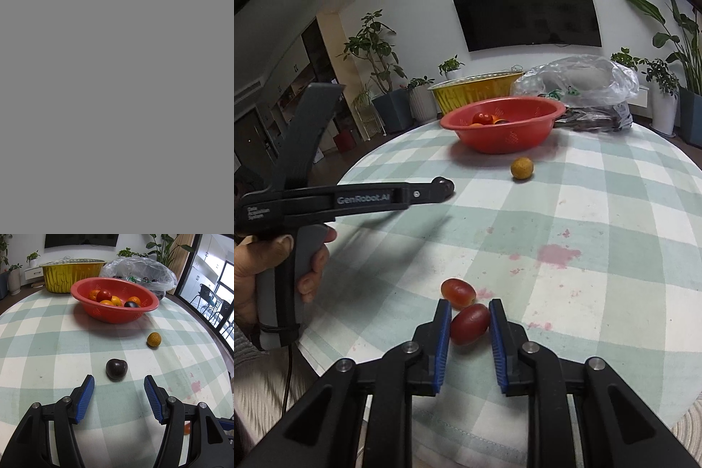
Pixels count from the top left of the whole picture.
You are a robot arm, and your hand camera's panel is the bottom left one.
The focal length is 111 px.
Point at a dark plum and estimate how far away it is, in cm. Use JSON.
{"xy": [116, 368], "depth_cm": 13.6}
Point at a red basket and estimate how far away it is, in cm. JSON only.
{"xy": [93, 288], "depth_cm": 26.4}
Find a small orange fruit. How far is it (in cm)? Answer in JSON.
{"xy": [154, 339], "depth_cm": 18.9}
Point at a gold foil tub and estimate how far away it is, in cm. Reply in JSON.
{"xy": [72, 277], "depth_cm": 24.7}
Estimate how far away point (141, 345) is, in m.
0.20
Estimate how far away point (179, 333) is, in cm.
26.0
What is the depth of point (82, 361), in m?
0.15
